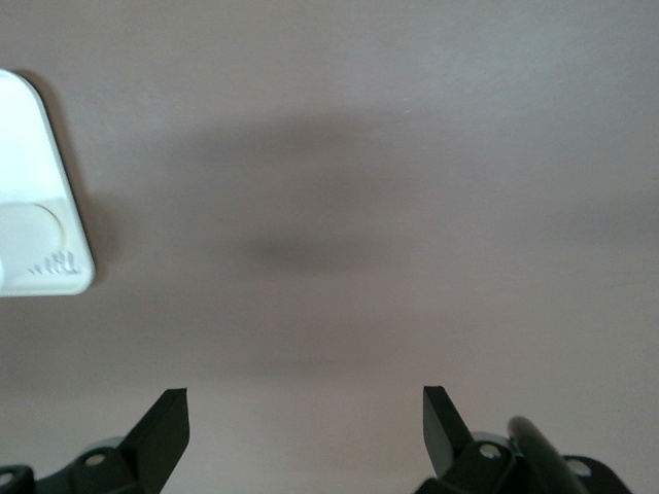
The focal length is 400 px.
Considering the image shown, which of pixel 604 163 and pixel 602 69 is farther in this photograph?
pixel 604 163

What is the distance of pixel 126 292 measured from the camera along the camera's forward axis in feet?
1.391

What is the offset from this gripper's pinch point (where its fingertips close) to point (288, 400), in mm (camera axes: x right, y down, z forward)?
(-37, 110, 278)

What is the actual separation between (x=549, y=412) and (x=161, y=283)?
0.419 metres

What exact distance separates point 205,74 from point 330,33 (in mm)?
111

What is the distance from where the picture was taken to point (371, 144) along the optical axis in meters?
0.337

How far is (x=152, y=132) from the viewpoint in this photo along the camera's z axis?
0.360m

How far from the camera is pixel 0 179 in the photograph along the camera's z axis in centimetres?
39.4

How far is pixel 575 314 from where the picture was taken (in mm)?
362

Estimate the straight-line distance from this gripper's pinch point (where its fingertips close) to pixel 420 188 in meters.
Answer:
0.229

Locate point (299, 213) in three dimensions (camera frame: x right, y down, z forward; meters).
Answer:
(-0.030, -0.032, 0.367)

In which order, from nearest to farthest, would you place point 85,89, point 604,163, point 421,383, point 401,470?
1. point 604,163
2. point 85,89
3. point 421,383
4. point 401,470

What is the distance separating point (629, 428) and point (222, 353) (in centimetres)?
42.3

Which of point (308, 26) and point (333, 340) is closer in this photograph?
point (308, 26)

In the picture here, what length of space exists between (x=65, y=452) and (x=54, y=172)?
0.383m

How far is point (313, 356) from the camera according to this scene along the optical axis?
41.8 cm

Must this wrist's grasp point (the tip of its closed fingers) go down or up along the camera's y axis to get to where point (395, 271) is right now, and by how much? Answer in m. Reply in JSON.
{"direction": "up", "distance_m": 0.039}

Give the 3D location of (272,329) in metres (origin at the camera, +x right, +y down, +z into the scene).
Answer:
(-0.062, 0.084, 0.413)

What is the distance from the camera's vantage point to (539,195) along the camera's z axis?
13.07 inches

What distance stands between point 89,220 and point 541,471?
0.433 m

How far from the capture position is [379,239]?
1.197 ft

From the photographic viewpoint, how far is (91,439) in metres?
0.509

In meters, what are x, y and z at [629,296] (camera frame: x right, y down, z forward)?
(0.264, 0.043, 0.350)

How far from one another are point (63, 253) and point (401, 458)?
0.429 m

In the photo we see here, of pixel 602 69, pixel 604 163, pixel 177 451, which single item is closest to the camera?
pixel 177 451

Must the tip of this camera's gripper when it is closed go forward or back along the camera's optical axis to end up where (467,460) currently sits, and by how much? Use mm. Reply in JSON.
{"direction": "back", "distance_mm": 63}

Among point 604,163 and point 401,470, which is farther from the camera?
point 401,470
